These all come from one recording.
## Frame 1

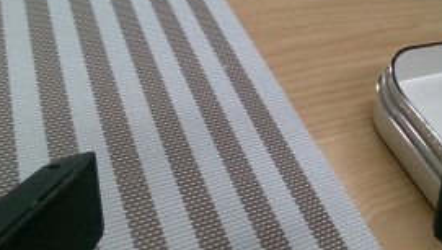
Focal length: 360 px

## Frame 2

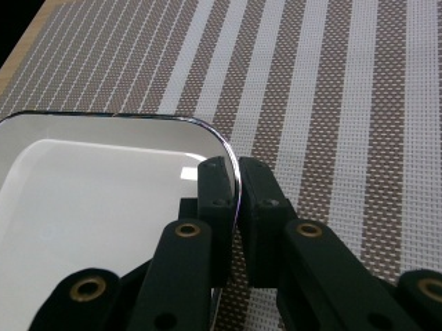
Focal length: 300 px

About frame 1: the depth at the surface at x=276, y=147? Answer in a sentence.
The surface at x=276, y=147 sits about 16.6 centimetres away.
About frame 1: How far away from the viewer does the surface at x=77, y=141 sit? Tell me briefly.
Approximately 15.2 centimetres.
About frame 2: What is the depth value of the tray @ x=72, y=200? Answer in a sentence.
It's about 14.1 centimetres away.
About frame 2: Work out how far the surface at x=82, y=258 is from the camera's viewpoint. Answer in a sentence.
Its depth is about 11.8 centimetres.
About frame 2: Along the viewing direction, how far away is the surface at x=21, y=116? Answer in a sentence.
Its depth is about 15.6 centimetres.
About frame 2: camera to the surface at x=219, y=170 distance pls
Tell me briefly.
Maybe 9.4 centimetres.
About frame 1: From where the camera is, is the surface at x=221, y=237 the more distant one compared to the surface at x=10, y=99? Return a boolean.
false
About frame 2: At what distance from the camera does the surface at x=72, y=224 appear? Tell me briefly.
13.2 centimetres from the camera.
